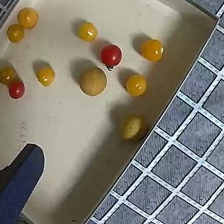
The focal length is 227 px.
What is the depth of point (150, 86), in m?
0.227
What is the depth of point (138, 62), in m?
0.232
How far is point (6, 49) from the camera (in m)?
0.247
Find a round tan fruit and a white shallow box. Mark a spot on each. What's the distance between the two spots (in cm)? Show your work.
Round tan fruit: at (93, 81), depth: about 21.0 cm
White shallow box: at (55, 161), depth: about 22.5 cm
Difference across the image: about 10.1 cm
Depth difference = 22.5 - 21.0 = 1.5 cm
Straight-line distance = sqrt(difference across the image^2 + depth difference^2) = sqrt(10.1^2 + 1.5^2) = 10.2 cm
